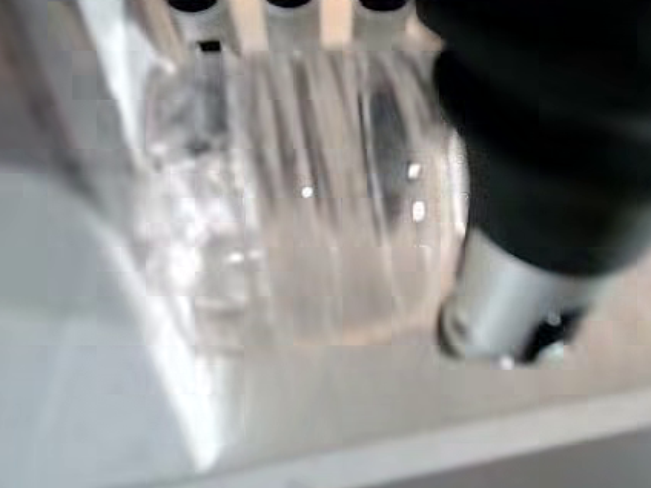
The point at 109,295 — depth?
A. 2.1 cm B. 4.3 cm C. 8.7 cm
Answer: C
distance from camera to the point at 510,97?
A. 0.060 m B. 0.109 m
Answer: A
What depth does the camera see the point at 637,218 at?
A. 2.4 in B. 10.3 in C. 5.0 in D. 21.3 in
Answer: A
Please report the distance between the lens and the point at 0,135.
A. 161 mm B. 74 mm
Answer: B
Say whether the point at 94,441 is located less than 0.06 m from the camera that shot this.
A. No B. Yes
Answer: A
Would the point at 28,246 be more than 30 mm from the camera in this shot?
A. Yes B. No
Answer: A
